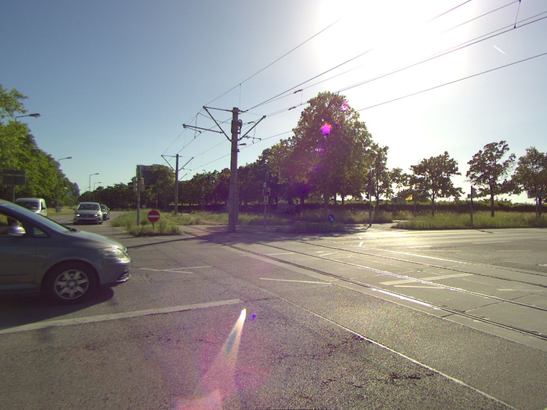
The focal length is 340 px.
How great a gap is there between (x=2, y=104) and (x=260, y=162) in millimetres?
39975

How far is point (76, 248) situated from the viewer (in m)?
5.35

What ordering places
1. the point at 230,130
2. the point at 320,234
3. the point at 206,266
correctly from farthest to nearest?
1. the point at 230,130
2. the point at 320,234
3. the point at 206,266

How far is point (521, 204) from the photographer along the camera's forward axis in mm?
60848

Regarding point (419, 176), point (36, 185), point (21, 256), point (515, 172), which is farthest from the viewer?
point (36, 185)

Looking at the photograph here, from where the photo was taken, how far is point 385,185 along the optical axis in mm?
48306

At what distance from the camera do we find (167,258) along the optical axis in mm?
9395

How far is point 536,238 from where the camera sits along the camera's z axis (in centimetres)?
1648

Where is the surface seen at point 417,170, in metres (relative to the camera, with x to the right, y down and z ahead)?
(20.16, -4.64, 45.93)

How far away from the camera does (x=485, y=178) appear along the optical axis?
4732 cm

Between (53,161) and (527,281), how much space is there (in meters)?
74.5

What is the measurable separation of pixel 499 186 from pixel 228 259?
1916 inches

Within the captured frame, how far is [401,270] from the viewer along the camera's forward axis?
312 inches

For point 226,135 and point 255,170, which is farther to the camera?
point 255,170

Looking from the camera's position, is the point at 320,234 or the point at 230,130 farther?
the point at 230,130

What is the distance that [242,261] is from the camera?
879 cm

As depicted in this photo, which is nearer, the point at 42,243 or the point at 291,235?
the point at 42,243

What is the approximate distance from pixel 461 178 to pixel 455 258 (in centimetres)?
4709

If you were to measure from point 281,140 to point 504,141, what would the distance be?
33.7 m

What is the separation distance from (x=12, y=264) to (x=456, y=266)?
9515 mm

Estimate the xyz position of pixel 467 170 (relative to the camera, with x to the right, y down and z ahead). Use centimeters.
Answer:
(2888, -497, 4839)

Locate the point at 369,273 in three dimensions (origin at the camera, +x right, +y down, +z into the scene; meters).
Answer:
(2.18, 1.49, 7.50)

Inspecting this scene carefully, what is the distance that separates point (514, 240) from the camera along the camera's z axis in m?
16.0
